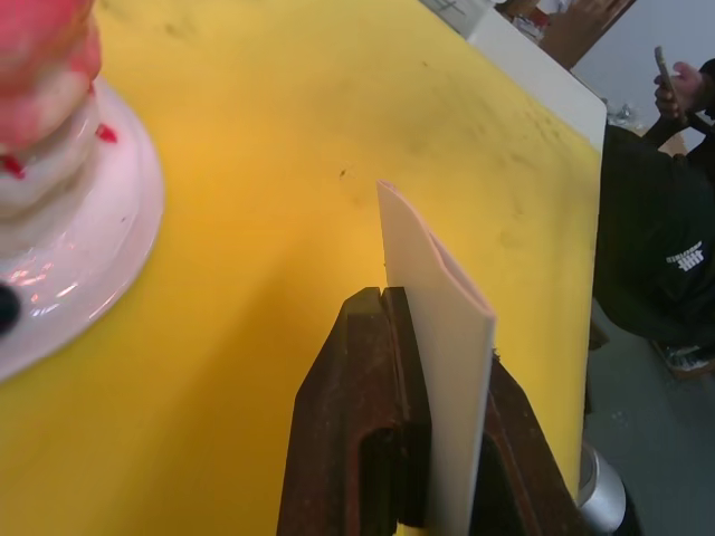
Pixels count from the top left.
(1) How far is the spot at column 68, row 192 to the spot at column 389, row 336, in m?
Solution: Approximately 0.084 metres.
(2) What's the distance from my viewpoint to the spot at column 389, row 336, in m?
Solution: Approximately 0.072 metres.
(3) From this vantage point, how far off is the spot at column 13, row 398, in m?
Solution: Roughly 0.095 metres from the viewpoint.
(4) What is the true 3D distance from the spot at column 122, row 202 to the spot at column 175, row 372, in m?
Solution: 0.048 metres or so.
